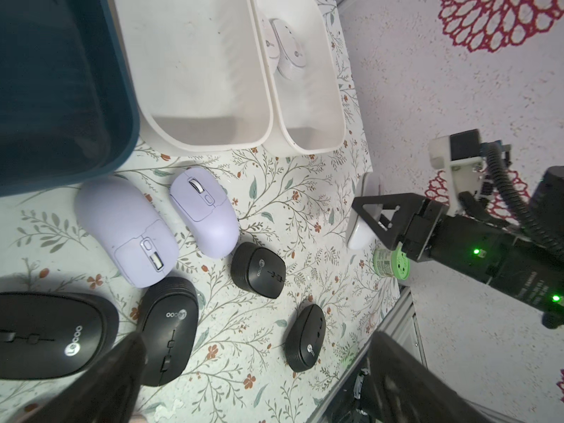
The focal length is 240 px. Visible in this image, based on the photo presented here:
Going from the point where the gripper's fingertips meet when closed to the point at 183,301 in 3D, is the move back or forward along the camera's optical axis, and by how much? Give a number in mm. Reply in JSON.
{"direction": "forward", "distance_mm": 142}

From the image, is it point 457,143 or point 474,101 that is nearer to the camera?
point 457,143

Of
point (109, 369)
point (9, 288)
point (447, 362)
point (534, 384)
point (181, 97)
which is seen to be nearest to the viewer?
point (109, 369)

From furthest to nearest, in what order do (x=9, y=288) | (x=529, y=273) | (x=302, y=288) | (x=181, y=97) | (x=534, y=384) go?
(x=534, y=384), (x=302, y=288), (x=181, y=97), (x=529, y=273), (x=9, y=288)

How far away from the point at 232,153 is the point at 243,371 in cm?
27.8

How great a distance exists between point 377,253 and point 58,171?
58.5cm

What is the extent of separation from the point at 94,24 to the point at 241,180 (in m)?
0.214

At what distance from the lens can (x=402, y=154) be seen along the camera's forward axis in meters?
0.634

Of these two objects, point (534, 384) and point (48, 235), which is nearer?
point (48, 235)

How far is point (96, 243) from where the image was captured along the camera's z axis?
213 millimetres

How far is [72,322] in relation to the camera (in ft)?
0.570

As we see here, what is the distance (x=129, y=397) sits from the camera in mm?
70

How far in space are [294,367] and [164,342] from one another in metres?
0.212

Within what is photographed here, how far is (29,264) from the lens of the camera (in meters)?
0.180

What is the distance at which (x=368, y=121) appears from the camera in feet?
2.177

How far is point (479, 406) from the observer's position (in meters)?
0.666

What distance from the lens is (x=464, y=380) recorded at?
0.673m

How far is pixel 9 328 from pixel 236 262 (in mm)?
205

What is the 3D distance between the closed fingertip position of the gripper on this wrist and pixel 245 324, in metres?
0.249

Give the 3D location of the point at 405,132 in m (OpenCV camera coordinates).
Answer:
(0.303, -0.184, 0.614)

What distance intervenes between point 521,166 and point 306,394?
571 millimetres

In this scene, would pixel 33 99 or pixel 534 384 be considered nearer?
pixel 33 99

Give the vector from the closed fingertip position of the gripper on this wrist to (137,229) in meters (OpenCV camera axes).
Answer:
(-0.126, -0.034, 0.113)

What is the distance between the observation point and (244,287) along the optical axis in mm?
307

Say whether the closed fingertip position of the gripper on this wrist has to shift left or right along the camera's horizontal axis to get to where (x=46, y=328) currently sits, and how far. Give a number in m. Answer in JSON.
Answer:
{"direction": "left", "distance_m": 0.170}

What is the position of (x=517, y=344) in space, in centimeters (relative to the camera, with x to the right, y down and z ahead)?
(52.1, 27.7, 57.8)

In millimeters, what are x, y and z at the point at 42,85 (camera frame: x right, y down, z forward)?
(-220, -109, 196)
